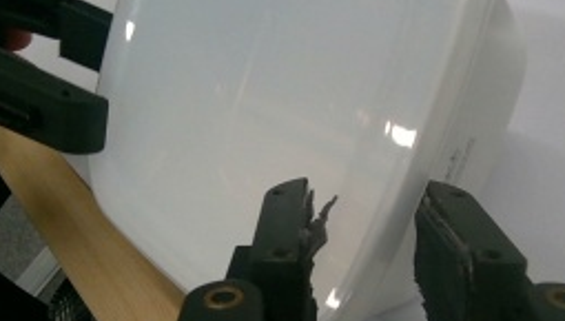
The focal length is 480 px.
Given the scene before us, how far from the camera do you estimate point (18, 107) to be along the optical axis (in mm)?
158

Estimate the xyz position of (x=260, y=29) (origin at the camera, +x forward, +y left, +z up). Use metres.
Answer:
(0.152, 0.006, 0.040)

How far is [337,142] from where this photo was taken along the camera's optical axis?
0.107 m

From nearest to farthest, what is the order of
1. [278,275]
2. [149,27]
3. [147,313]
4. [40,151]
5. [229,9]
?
[278,275] → [229,9] → [149,27] → [147,313] → [40,151]

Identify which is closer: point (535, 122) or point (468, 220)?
point (468, 220)

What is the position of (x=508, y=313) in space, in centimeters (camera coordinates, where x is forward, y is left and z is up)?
(6.5, -3.2, -2.2)

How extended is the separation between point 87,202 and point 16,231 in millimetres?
1202

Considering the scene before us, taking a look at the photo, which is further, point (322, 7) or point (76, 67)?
point (76, 67)

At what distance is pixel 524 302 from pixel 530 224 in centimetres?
10.3

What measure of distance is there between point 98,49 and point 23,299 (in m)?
0.365

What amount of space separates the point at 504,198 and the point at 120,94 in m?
0.148

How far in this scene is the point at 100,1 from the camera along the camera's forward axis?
37.5 centimetres

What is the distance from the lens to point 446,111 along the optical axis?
0.293 ft

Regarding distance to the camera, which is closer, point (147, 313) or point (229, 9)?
point (229, 9)

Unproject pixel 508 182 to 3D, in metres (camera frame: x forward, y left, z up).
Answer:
(0.163, -0.080, -0.008)

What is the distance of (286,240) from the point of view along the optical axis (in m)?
0.076

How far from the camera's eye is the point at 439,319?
3.15 inches

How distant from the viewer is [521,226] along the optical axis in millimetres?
154

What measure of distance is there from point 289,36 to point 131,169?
0.080 meters

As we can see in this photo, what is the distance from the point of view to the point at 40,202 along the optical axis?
0.314 metres

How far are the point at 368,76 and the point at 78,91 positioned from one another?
0.098 m

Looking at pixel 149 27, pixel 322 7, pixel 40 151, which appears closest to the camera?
pixel 322 7

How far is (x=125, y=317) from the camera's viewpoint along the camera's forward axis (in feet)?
0.780
